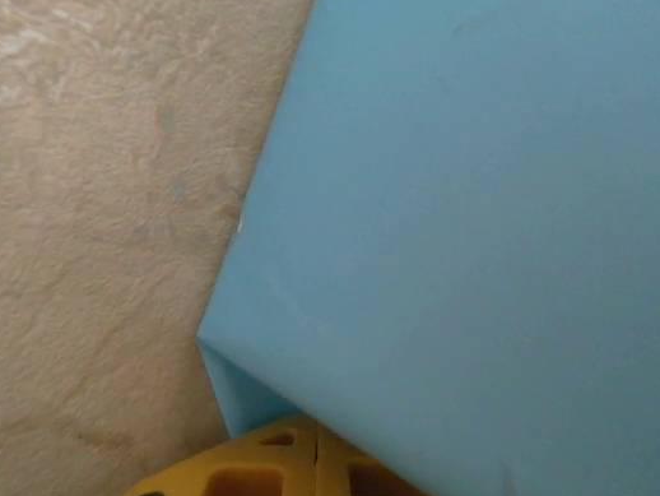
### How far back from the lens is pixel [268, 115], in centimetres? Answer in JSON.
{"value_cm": 8.2}

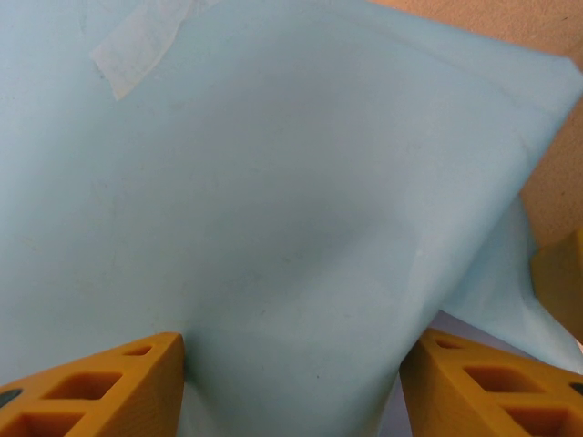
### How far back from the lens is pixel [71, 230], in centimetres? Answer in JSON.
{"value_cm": 11.4}

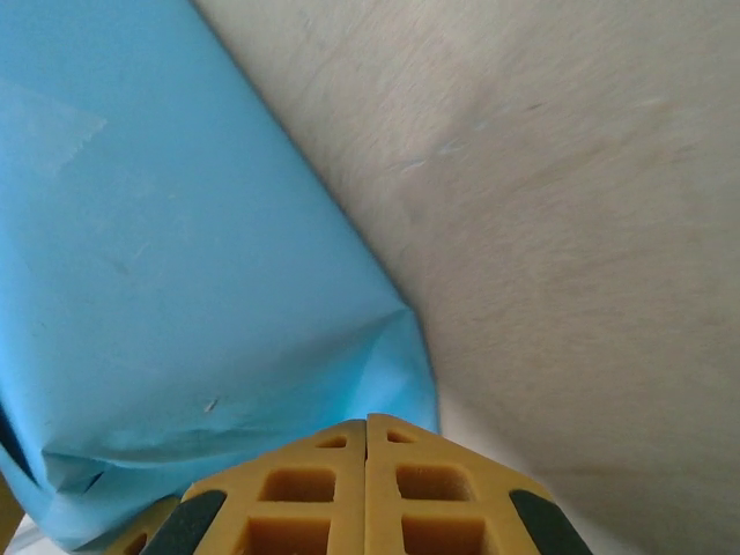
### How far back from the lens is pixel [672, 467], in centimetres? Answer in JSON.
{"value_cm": 6.6}

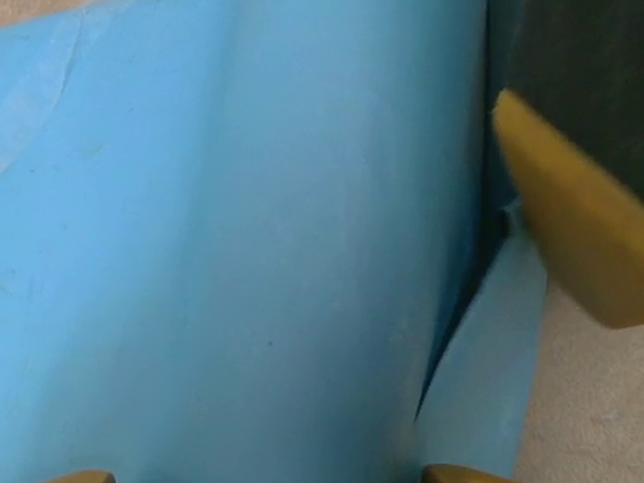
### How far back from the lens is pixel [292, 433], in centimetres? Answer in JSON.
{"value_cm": 8.1}

